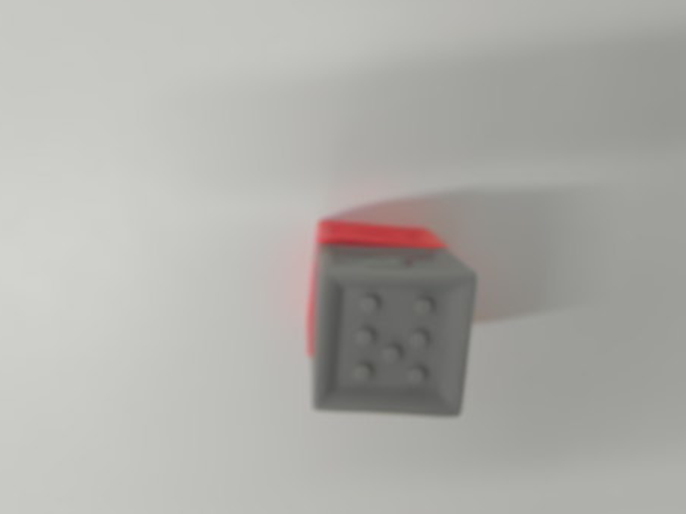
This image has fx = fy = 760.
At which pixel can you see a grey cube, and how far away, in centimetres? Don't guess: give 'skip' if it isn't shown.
x=390, y=336, 27.7 cm
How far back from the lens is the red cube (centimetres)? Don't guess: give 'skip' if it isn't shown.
approximately 34.0 cm
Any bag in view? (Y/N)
N
